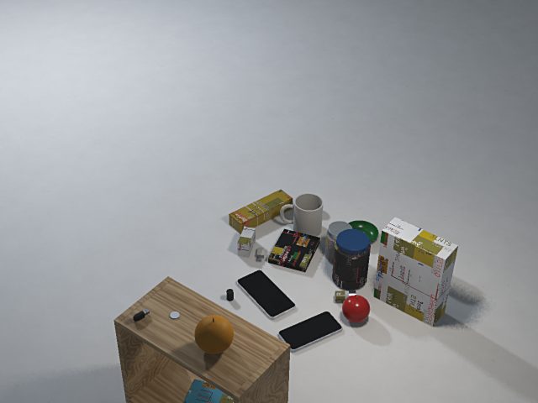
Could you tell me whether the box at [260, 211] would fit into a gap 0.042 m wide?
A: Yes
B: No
B
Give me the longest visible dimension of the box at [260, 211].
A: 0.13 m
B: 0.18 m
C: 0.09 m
B
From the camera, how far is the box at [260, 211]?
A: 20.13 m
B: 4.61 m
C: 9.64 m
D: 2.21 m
D
